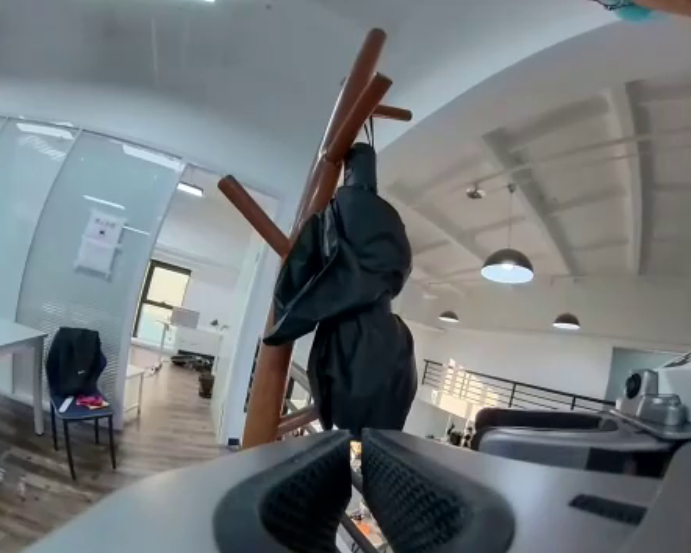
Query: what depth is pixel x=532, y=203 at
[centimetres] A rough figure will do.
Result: 242 cm.
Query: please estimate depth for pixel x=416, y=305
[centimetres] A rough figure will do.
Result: 511 cm.
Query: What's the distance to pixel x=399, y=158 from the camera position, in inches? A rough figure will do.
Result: 47 in.
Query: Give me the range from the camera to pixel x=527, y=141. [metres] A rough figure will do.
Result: 1.82 m.
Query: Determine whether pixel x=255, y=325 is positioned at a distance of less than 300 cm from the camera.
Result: Yes.
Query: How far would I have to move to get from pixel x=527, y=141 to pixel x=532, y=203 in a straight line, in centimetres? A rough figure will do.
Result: 91 cm.
